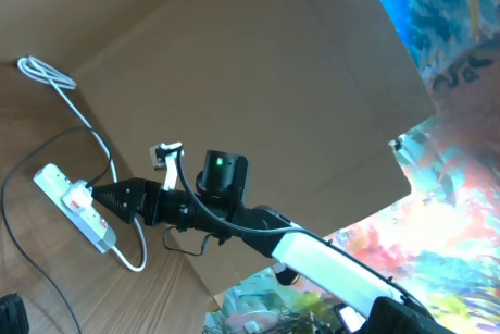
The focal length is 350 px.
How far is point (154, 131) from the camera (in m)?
1.00
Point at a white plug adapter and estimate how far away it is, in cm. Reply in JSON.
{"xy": [70, 194], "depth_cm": 63.8}
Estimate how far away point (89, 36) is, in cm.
85.2
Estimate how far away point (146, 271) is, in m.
0.82
